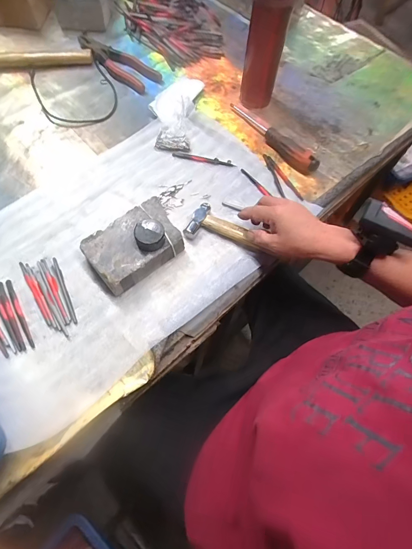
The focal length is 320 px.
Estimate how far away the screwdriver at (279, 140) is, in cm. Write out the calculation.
Edges: (230, 107), (320, 163)
Real size across the view: about 18.1 cm
Size in the image = sqrt((320 - 230)^2 + (163 - 107)^2) = 106 px
Depth = focal length * real size / size in the image = 320 * 18.1 / 106 = 54.6 cm
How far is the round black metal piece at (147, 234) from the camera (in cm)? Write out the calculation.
Edges: (149, 219), (149, 253)
Real size across the view: about 4.4 cm
Size in the image = 253 - 219 = 34 px
Depth = focal length * real size / size in the image = 320 * 4.4 / 34 = 41.4 cm
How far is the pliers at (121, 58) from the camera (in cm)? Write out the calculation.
Edges: (79, 35), (160, 84)
Real size across the view: about 18.9 cm
Size in the image = sqrt((160 - 79)^2 + (84 - 35)^2) = 95 px
Depth = focal length * real size / size in the image = 320 * 18.9 / 95 = 63.7 cm
